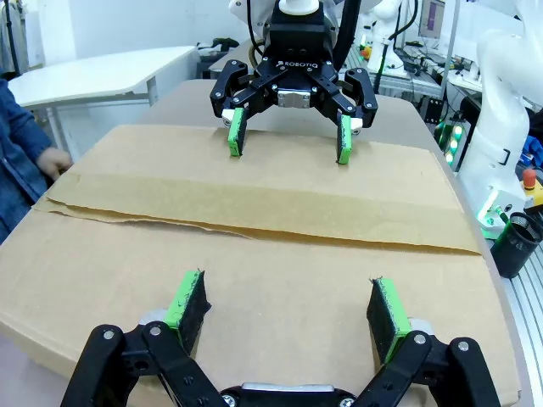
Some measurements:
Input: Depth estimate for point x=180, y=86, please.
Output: around 72.6 centimeters
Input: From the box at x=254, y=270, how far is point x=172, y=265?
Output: around 4.8 centimeters
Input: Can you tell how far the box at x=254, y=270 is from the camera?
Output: around 17.1 centimeters
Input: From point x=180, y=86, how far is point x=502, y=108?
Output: around 73.4 centimeters
